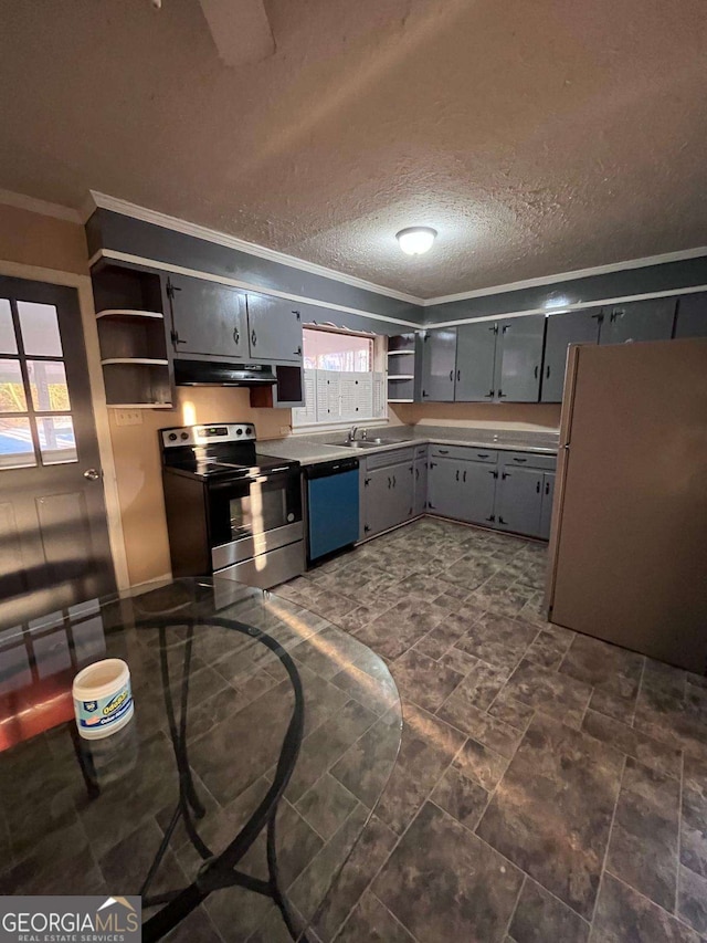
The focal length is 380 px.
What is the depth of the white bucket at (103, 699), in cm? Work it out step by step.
Endpoints: (102, 660), (102, 738)
True size ≈ 22.1 cm
Apparent size = 738 − 660 = 78 px
Depth = focal length × true size / apparent size = 380 × 22.1 / 78 = 107.7 cm
